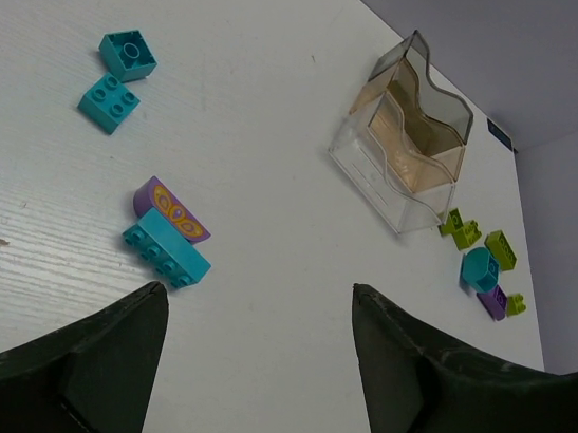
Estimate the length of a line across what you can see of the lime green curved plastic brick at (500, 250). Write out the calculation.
Actual size ≈ 6.9 cm
Edges: (491, 234), (511, 268)
Size in pixels = √((511 − 491)² + (268 − 234)²) = 39 px
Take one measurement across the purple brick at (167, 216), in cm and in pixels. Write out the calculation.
Actual size ≈ 5.7 cm
Edges: (139, 189), (193, 242)
Size in pixels = √((193 − 139)² + (242 − 189)²) = 76 px
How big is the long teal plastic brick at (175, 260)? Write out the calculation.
Actual size ≈ 6.2 cm
Edges: (137, 222), (197, 281)
Size in pixels = √((197 − 137)² + (281 − 222)²) = 84 px
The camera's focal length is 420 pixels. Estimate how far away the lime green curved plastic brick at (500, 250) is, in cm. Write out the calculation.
Depth = focal length × actual size / size in pixels = 420 × 6.9 / 39 = 74.3 cm
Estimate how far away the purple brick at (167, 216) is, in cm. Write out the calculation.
Depth = focal length × actual size / size in pixels = 420 × 5.7 / 76 = 31.5 cm
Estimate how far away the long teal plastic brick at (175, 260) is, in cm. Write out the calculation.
Depth = focal length × actual size / size in pixels = 420 × 6.2 / 84 = 31.0 cm
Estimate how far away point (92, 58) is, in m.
0.335
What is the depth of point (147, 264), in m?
0.326
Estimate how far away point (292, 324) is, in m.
0.403
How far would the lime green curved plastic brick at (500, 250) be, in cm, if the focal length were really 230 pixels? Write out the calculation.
Depth = focal length × actual size / size in pixels = 230 × 6.9 / 39 = 40.7 cm
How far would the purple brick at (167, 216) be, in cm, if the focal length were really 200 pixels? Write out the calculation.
Depth = focal length × actual size / size in pixels = 200 × 5.7 / 76 = 15.0 cm
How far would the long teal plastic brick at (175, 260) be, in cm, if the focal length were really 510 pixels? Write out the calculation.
Depth = focal length × actual size / size in pixels = 510 × 6.2 / 84 = 37.6 cm
